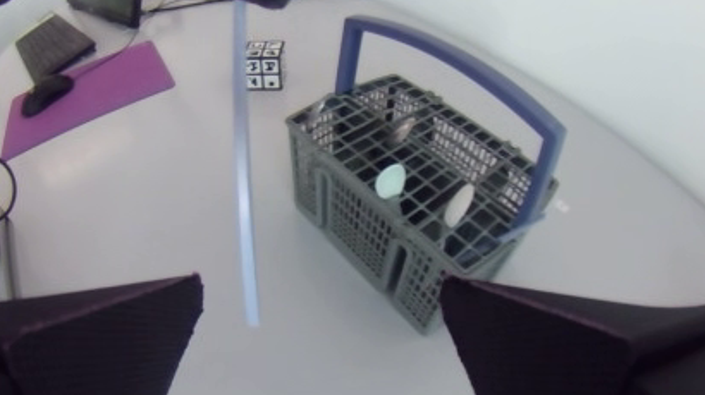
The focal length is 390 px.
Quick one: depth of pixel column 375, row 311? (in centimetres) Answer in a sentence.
I'd estimate 35.8 cm.

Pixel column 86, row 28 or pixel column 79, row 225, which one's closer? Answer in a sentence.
The nearer one is pixel column 79, row 225.

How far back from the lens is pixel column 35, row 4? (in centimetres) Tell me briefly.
158.5 cm from the camera.

